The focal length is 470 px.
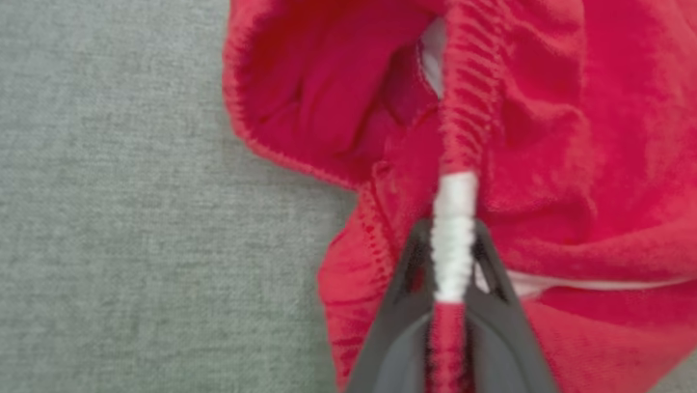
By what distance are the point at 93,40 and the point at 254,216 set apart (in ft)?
0.24

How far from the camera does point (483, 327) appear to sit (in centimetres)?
6.9

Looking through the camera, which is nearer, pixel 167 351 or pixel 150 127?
pixel 167 351

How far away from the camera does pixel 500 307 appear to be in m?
0.07

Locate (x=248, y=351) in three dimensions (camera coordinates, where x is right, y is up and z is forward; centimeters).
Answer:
(-2.0, -3.1, 10.4)

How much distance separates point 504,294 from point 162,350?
0.07 metres

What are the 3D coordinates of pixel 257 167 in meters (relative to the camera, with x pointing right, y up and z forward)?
(-0.023, 0.008, 0.126)

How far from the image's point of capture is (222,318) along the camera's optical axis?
10.7 cm

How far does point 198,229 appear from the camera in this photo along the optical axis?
116 millimetres

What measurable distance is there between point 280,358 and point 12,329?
1.98 inches

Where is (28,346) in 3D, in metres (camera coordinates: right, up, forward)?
(-0.059, -0.028, 0.101)

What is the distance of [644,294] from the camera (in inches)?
4.26

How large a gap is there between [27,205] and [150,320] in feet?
0.13

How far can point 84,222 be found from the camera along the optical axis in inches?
4.51

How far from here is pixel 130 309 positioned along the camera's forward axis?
10.6 cm

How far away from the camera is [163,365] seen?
3.97 inches

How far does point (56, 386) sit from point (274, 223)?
50 millimetres

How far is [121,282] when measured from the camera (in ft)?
0.36
